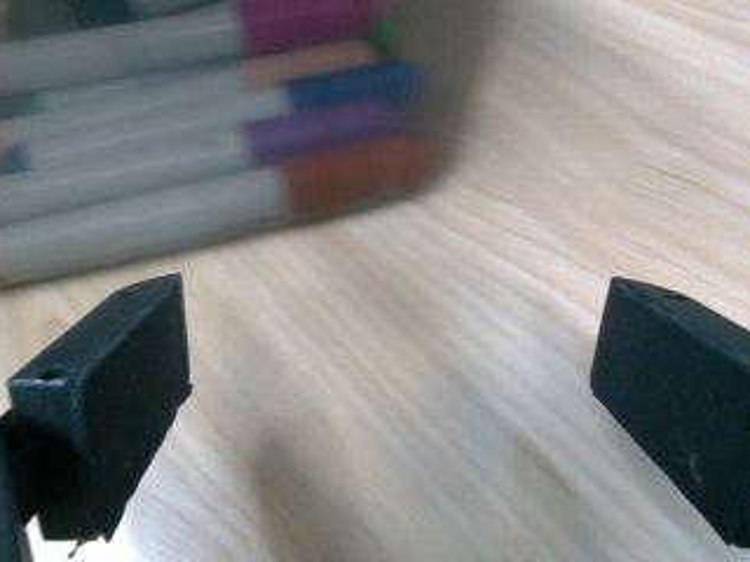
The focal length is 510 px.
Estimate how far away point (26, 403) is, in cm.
6.1
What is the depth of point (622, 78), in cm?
19.4
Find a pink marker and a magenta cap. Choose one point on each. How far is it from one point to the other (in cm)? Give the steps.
Pink marker: at (254, 26), depth ≈ 16.4 cm
Magenta cap: at (287, 24), depth ≈ 16.5 cm
Difference across the image ≈ 1.1 cm
Depth difference = 16.5 - 16.4 = 0.1 cm
Straight-line distance = √(difference across the image² + depth difference²) = √(1.1² + 0.1²) = 1.1 cm
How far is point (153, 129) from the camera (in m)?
0.157
